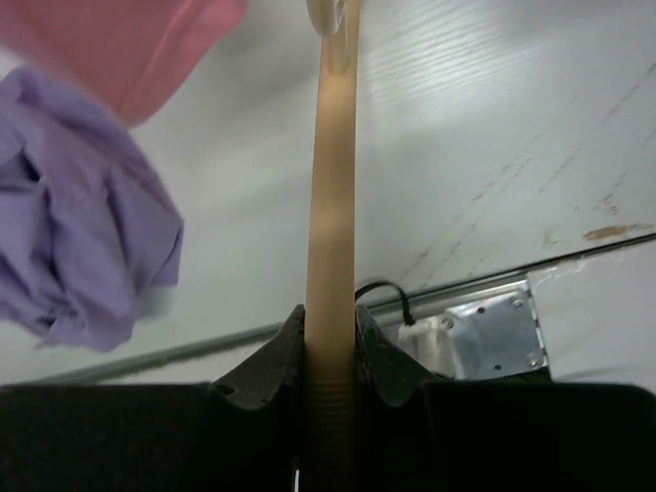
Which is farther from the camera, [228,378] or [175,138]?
[175,138]

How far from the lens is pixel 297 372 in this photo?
0.09m

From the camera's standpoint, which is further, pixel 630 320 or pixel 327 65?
pixel 630 320

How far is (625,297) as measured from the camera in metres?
0.34

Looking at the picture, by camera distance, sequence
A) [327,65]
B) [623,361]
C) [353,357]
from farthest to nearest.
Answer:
1. [623,361]
2. [327,65]
3. [353,357]

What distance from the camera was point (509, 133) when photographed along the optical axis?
0.31m

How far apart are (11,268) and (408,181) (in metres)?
0.33

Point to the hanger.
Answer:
(330,185)

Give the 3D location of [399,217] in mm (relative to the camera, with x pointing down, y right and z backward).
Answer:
(-27, 57, -348)

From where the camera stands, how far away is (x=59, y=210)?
0.32 m

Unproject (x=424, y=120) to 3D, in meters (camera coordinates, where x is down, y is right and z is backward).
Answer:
(-0.102, 0.073, -0.319)

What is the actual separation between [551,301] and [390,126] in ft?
0.67

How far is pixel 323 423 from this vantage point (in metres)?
0.10

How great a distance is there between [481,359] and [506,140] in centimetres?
18.2

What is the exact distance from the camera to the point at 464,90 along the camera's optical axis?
30.7 cm

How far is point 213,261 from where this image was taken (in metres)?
0.39

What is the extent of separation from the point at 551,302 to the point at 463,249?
0.09 metres

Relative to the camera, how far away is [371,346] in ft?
0.33
